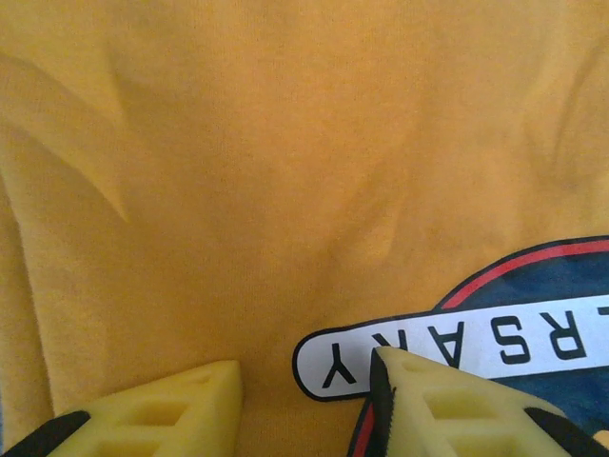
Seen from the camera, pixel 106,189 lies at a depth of 9.2 cm.
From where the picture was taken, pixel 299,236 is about 9.6 cm away.
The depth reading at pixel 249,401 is 9.3 cm.
